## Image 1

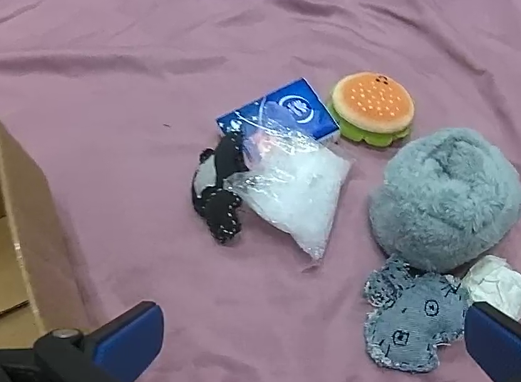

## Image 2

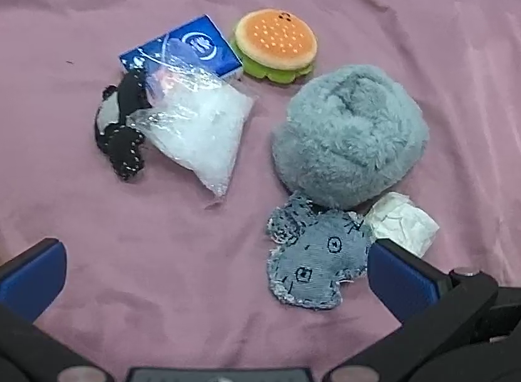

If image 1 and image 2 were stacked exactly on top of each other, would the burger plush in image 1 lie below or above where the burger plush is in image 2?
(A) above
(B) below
B
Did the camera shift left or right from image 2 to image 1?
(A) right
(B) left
B
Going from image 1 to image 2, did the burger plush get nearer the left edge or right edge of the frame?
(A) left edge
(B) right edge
A
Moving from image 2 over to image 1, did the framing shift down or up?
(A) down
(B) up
B
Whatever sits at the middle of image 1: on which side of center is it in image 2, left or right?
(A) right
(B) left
B
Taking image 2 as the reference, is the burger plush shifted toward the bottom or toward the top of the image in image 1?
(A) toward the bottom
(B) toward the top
A
